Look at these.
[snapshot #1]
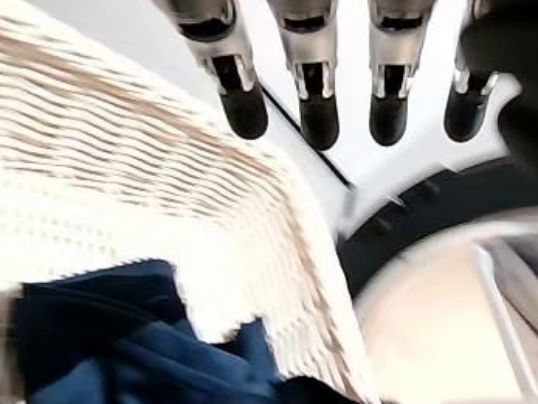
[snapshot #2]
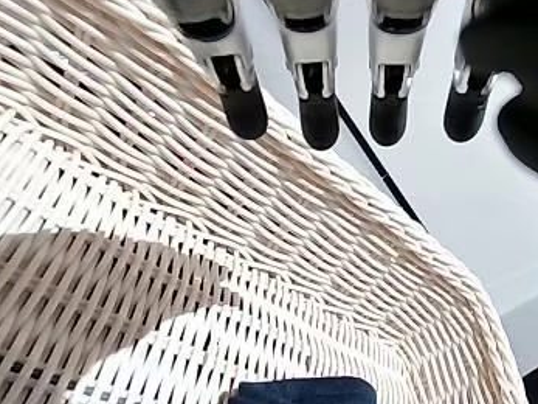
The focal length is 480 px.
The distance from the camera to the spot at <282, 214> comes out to 10.7 inches.
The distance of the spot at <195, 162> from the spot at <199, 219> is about 1.4 inches.
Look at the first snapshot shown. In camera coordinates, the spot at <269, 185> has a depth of 13.2 inches.
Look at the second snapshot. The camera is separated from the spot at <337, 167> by 9.9 inches.
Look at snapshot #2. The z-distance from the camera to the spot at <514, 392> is 10.7 inches.
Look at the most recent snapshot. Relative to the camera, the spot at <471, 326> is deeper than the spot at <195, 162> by 2.0 inches.
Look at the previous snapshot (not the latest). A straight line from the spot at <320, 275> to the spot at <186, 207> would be 3.9 inches long.
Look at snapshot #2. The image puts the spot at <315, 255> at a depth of 11.3 inches.
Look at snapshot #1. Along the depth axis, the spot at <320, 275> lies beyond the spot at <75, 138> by 2.2 inches.
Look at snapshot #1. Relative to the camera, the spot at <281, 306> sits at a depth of 13.0 inches.
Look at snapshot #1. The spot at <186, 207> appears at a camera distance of 13.0 inches.
